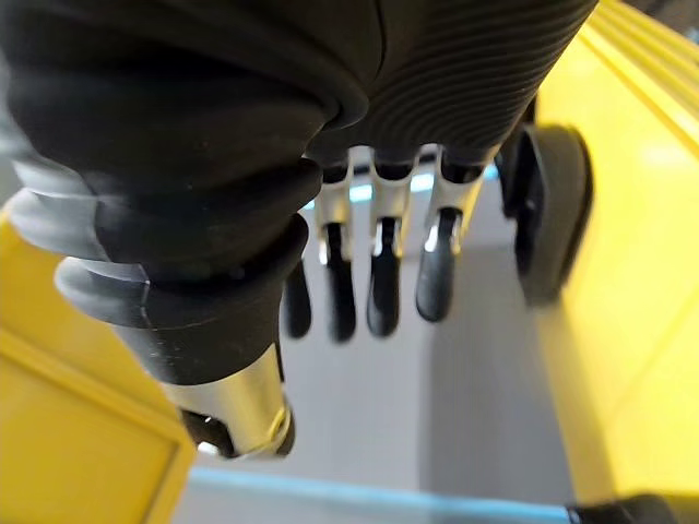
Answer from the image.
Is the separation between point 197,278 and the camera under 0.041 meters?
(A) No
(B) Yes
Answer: A
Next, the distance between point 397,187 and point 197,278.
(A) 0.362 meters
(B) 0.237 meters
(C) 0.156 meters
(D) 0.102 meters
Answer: D
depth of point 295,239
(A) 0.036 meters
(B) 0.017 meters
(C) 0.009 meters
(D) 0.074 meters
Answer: D
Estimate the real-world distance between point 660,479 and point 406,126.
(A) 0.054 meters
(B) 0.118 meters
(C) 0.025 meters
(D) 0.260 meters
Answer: D
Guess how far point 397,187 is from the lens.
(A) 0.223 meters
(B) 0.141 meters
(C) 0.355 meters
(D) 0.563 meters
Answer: B
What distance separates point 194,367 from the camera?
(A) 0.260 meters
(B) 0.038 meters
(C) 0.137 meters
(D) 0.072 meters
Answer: D
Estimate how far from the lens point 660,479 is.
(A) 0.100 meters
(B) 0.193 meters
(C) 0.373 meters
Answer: B
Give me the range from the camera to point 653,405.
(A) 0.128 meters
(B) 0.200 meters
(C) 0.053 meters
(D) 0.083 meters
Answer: B
